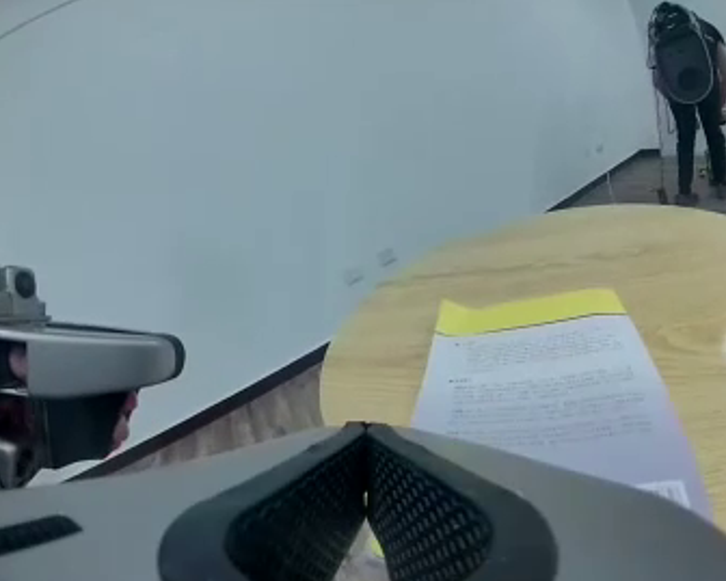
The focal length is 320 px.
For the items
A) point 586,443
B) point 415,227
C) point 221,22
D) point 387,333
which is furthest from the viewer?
point 415,227

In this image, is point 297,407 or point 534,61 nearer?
point 297,407

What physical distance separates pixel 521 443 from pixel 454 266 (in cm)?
34.4

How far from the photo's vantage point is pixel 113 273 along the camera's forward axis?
4.066 feet

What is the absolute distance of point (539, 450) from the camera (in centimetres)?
18.2

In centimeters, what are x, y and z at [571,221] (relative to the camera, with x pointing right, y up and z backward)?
(35.4, 11.3, -49.1)

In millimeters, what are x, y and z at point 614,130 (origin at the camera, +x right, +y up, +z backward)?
(2571, 1592, -2606)

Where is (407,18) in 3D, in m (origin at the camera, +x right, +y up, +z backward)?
(0.253, 1.549, -1.505)

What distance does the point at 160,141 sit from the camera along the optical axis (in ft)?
3.91

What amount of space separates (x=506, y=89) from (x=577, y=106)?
98.0 cm

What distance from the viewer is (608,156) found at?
2.63 meters

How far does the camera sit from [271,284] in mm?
1569

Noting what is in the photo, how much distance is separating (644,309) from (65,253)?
1.79 metres

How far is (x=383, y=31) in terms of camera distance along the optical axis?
147.2 centimetres

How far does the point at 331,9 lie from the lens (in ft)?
4.37

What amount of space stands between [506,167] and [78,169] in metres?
2.43

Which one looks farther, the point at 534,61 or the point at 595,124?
the point at 595,124

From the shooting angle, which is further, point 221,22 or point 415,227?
point 415,227

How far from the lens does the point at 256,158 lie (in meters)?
1.39

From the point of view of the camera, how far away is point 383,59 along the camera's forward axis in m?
1.51

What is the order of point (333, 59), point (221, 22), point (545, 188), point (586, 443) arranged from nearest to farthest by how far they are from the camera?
point (586, 443), point (221, 22), point (333, 59), point (545, 188)

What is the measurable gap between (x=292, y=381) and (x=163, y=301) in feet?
2.53

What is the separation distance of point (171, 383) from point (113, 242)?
2.377 ft
